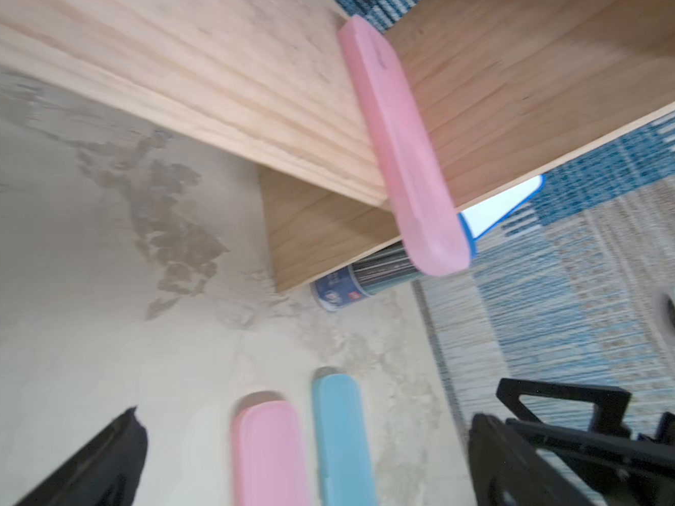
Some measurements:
**Please state the horizontal and vertical adjustment that aligns the gripper's axis with the teal case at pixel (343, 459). Reply in plain English.**
About 3.8 centimetres to the right and 30.0 centimetres down.

**Tell me how much farther the gripper must advance to line up with the teal case. Reply in plain English.**
17.8 centimetres forward.

